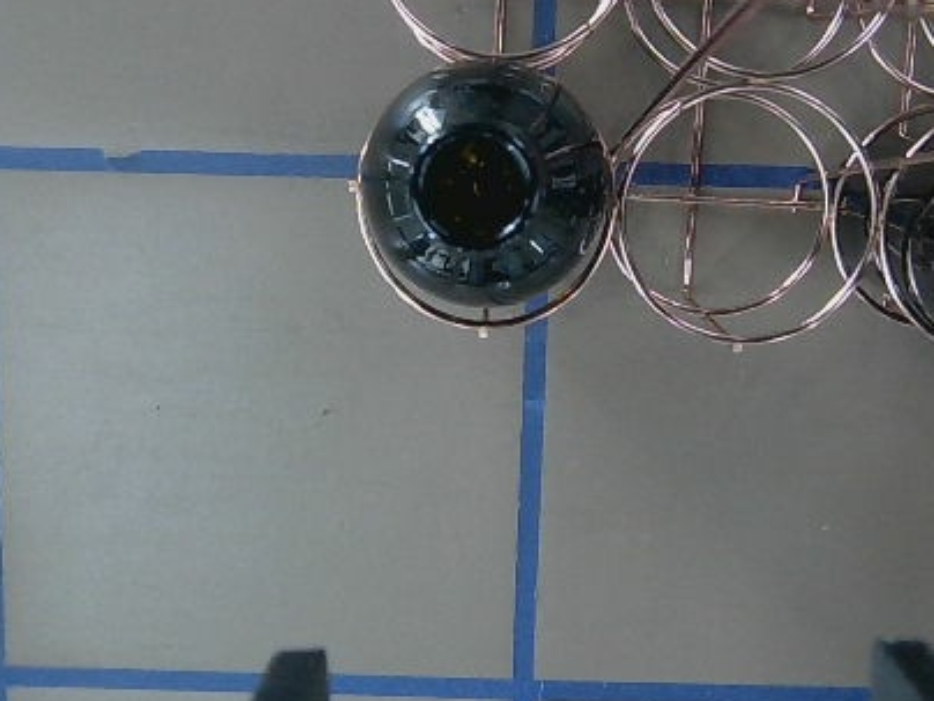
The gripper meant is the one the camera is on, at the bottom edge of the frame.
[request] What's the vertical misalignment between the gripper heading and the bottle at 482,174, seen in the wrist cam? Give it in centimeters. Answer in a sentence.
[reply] Move 7.6 cm up.
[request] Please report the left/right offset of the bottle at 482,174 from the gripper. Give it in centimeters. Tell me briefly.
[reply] Looks like 1.9 cm left.
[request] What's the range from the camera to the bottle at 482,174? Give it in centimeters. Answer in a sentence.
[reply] Its depth is about 20.9 cm.
